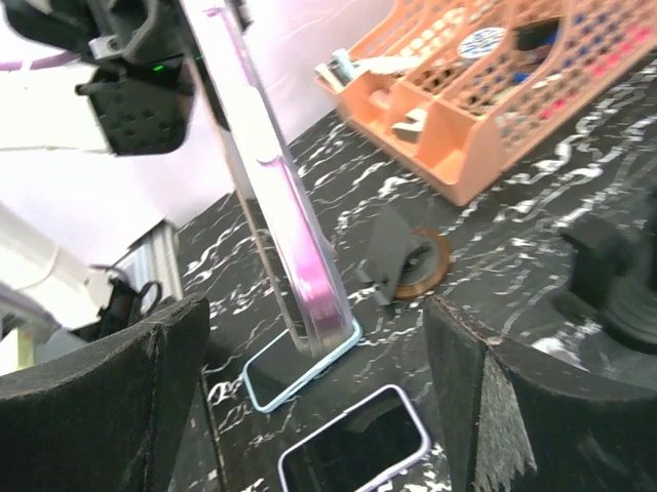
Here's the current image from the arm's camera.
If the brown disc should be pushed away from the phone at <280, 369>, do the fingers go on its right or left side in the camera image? Left.
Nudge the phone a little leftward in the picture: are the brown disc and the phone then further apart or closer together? Further apart.
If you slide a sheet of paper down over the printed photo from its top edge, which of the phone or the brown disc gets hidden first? The brown disc.
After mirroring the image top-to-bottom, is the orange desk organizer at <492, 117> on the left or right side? Right.
